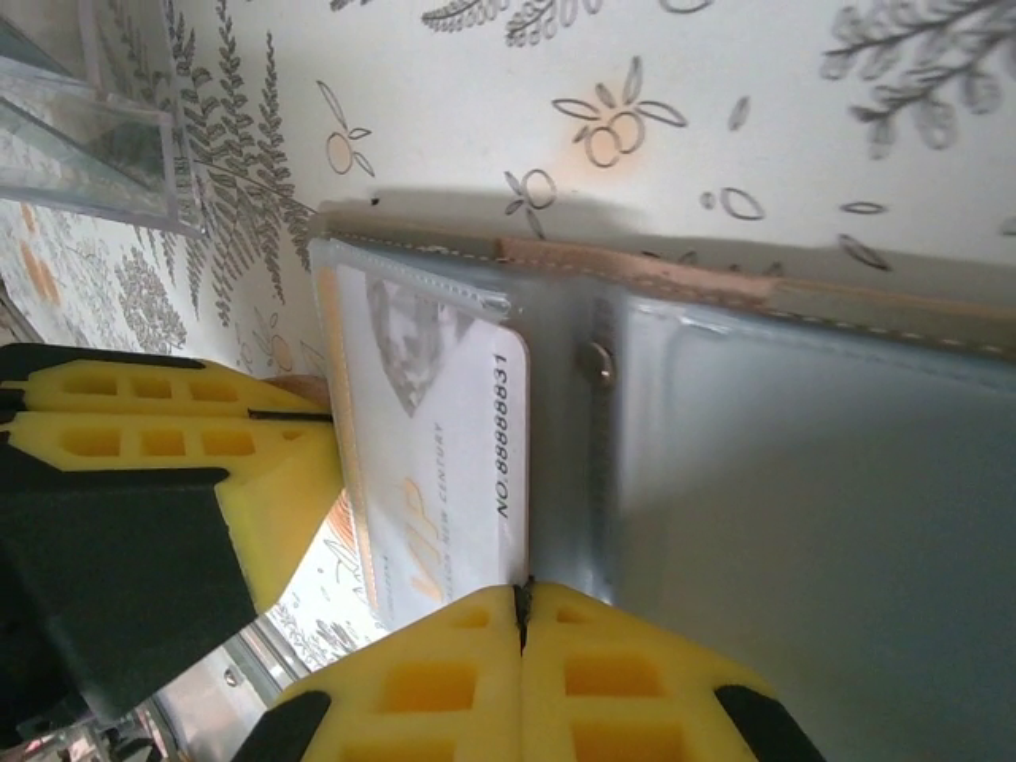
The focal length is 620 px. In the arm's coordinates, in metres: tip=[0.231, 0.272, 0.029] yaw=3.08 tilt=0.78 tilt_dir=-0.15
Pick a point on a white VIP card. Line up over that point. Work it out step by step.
White VIP card: at (437, 461)
Going straight down, the gripper lands at: (575, 575)
Error right in the image ≈ -0.022 m
Error up in the image ≈ 0.017 m
Image right, in the arm's axes = (cos(yaw), sin(yaw)) = (cos(3.08), sin(3.08)) = (-0.998, 0.062)
Image up, in the arm's axes = (-sin(yaw), cos(yaw)) = (-0.062, -0.998)
Move = error right * image right + error up * image up = -0.022 * (-0.998, 0.062) + 0.017 * (-0.062, -0.998) = (0.021, -0.018) m
New position = tip + move = (0.231, 0.272) + (0.021, -0.018) = (0.252, 0.254) m
Distance to move = sqrt(0.021^2 + (-0.018)^2) = 0.028 m
Already lined up (within 0.02 m)? 0.028 >= 0.02, so no
